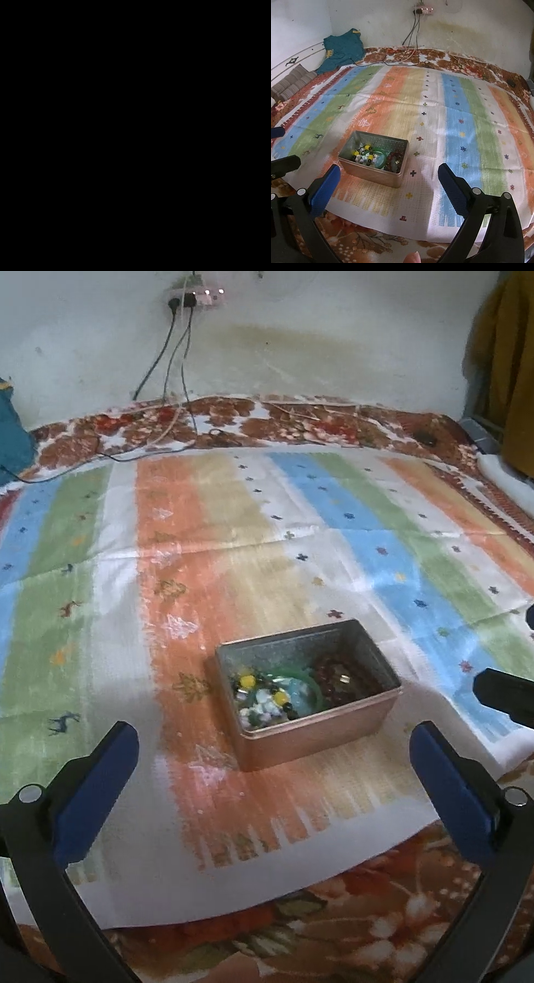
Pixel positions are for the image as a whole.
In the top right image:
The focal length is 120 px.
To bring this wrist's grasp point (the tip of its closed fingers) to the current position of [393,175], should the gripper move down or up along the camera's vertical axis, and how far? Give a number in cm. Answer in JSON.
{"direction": "down", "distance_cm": 4.3}

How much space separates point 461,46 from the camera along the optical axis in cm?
79.8

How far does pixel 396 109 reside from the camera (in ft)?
1.487

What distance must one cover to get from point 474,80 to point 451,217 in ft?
2.632

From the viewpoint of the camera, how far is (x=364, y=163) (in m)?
0.290

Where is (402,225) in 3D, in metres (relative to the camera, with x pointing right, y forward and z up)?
(0.003, 0.188, -0.177)

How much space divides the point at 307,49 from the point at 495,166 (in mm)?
1467

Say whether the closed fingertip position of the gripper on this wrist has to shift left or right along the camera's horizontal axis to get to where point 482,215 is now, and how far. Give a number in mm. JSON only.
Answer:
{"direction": "right", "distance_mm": 57}

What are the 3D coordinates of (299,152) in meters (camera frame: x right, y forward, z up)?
(-0.329, 0.294, -0.067)

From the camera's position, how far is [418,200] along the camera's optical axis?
0.756 ft

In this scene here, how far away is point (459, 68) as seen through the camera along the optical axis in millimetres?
769

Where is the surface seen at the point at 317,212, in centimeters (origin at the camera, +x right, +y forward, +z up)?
(-5.6, 5.5, -5.5)

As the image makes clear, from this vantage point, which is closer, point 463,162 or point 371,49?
point 463,162

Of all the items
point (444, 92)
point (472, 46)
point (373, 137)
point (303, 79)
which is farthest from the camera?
point (472, 46)

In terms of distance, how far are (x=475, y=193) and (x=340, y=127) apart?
40.3 centimetres

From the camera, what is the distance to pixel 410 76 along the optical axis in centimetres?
64.3

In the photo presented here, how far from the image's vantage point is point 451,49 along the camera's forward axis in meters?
0.859

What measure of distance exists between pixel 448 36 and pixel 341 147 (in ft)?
3.684

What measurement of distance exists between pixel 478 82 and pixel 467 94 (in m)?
0.271

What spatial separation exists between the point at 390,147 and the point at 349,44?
1123 mm

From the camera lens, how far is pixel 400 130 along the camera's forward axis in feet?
1.265

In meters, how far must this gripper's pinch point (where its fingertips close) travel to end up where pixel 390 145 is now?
0.174

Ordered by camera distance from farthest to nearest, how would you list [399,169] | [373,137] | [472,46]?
[472,46]
[373,137]
[399,169]

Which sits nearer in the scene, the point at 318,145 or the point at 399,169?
the point at 399,169

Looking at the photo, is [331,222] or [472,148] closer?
[331,222]

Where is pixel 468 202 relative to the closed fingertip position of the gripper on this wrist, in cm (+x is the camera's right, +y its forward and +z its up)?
(5.5, -6.5, -0.9)

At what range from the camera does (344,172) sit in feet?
0.916
